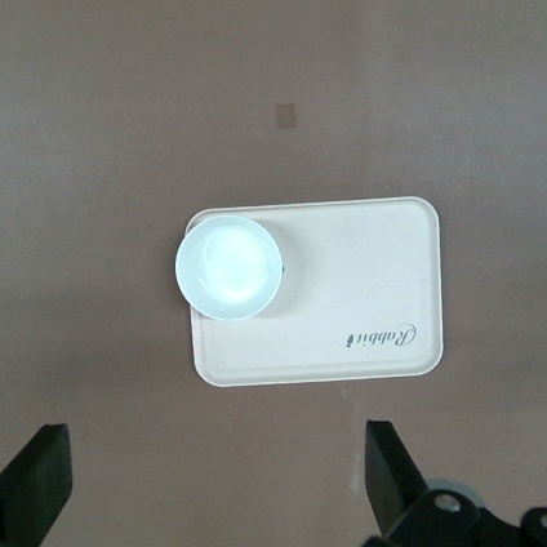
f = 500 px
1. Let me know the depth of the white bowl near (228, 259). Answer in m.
approx. 0.593 meters
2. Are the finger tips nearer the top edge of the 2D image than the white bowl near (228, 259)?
nope
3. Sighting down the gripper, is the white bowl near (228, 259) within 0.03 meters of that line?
yep
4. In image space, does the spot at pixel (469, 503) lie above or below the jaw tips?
below
